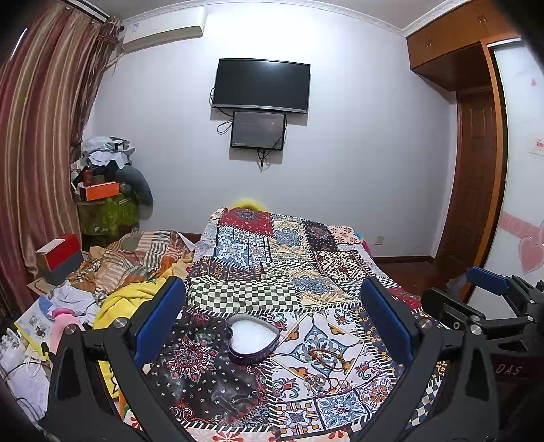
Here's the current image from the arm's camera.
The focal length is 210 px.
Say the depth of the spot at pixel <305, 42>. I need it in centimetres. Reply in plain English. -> The camera sees the spot at pixel <305, 42> at a depth of 129 cm.
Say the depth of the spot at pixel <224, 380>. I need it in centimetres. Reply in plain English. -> The camera sees the spot at pixel <224, 380> at a depth of 24 cm.
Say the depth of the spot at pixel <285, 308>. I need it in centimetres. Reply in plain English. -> The camera sees the spot at pixel <285, 308> at a depth of 41 cm.
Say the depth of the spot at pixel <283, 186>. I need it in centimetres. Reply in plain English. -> The camera sees the spot at pixel <283, 186> at a depth of 166 cm.
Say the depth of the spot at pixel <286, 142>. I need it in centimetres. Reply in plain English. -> The camera sees the spot at pixel <286, 142> at a depth of 155 cm.
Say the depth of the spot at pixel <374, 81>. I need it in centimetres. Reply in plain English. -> The camera sees the spot at pixel <374, 81> at a depth of 140 cm.
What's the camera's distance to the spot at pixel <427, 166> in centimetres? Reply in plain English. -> The distance from the camera to the spot at pixel <427, 166> is 163 cm.
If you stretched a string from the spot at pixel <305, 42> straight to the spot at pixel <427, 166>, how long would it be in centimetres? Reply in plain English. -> The spot at pixel <305, 42> and the spot at pixel <427, 166> sit about 164 cm from each other.
